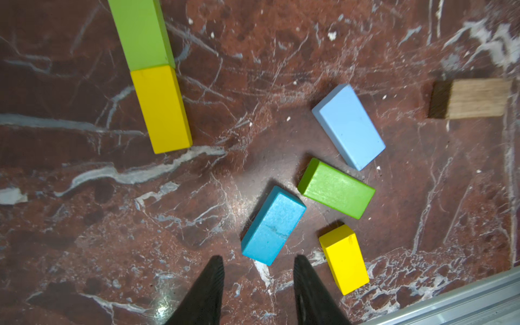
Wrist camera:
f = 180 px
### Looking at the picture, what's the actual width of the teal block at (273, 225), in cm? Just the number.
3.3

